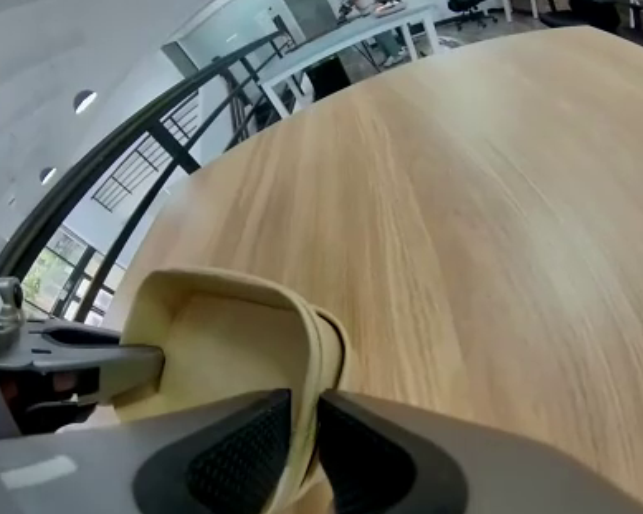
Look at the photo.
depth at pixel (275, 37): 99 inches.
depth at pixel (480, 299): 6 inches.
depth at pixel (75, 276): 185 inches.
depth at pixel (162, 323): 6 inches.
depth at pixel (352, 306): 7 inches.
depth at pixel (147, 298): 6 inches.
